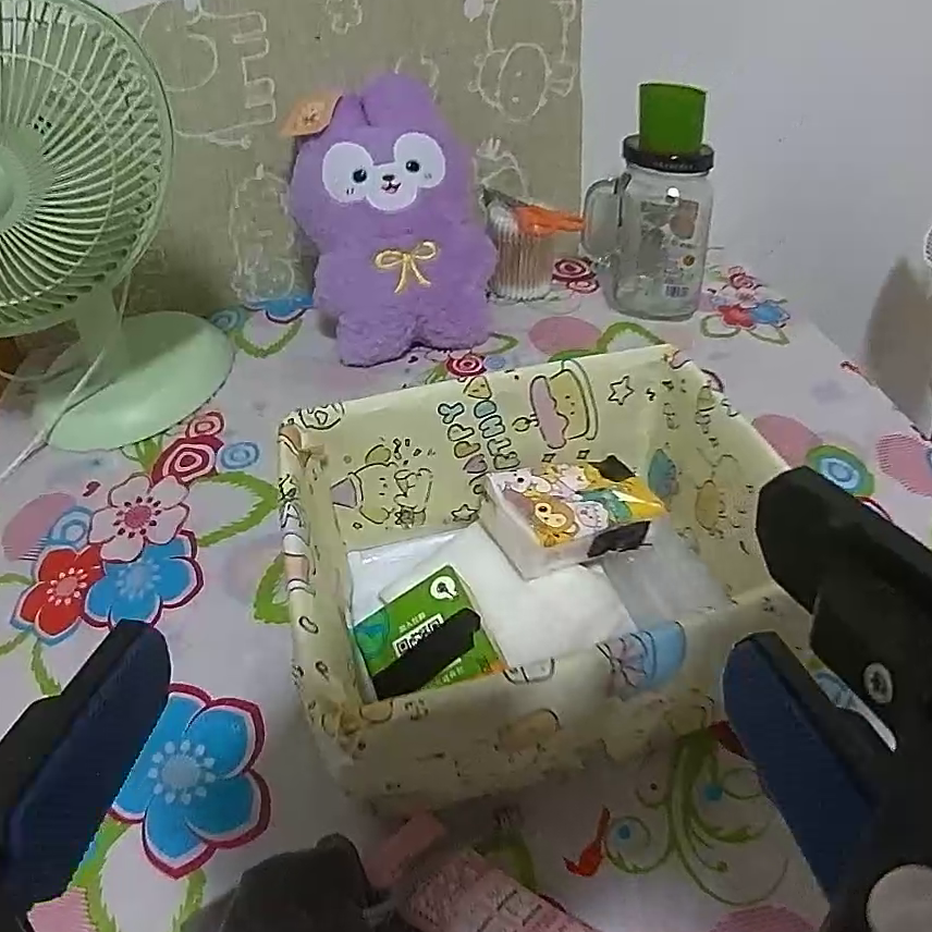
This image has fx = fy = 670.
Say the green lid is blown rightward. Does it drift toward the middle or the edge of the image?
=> the edge
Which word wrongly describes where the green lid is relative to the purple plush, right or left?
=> left
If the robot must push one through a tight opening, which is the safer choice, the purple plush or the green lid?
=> the green lid
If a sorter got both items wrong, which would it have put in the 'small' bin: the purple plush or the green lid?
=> the purple plush
